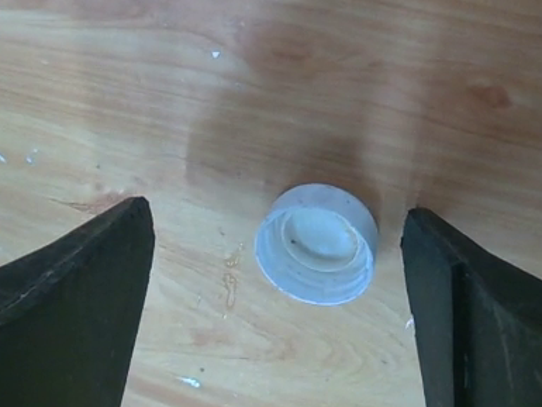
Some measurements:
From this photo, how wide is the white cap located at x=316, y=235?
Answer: Roughly 1.2 in.
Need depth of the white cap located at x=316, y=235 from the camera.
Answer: Roughly 6.2 in.
